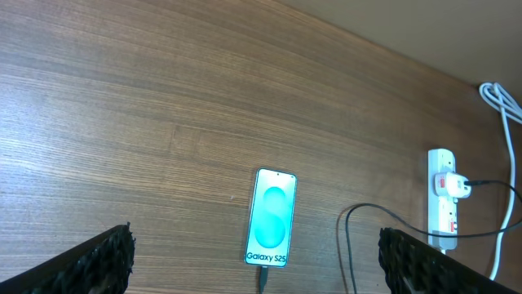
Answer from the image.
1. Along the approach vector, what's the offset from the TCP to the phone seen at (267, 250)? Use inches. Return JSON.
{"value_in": 8.8}
